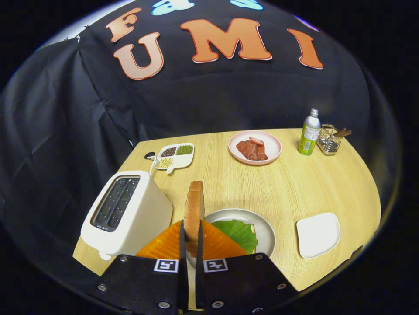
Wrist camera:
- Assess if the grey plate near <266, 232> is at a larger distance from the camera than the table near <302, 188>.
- nope
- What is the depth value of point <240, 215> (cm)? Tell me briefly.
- It's 31.6 centimeters away.
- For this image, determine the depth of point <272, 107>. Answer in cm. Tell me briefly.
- 65.8 centimeters or so.
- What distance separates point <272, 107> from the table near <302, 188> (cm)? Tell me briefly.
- Around 49.5 centimeters.
